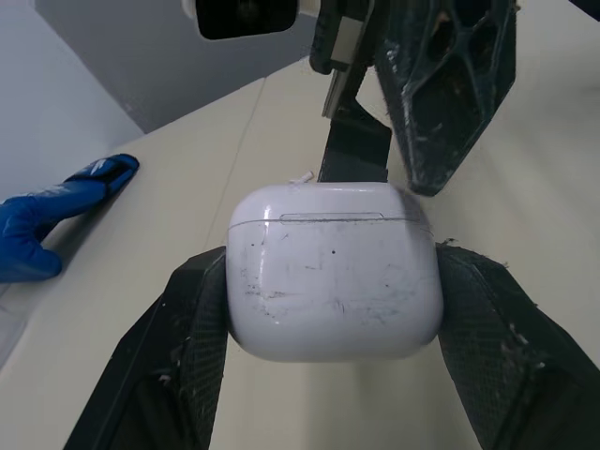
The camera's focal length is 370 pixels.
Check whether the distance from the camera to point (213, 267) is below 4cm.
no
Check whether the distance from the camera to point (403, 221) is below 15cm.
yes
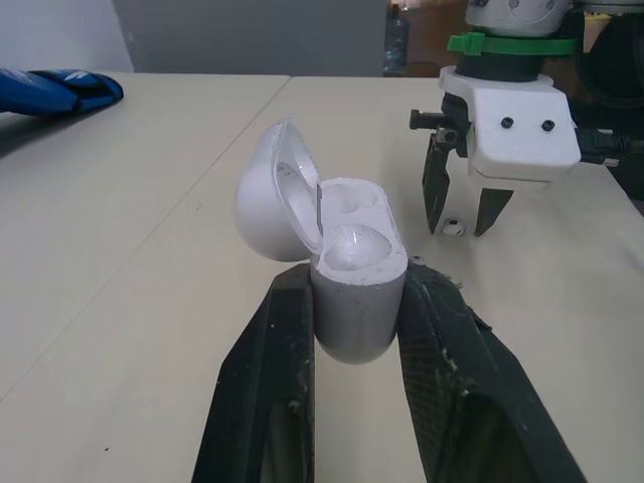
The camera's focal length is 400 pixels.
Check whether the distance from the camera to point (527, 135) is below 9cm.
no
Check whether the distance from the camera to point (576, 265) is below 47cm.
yes
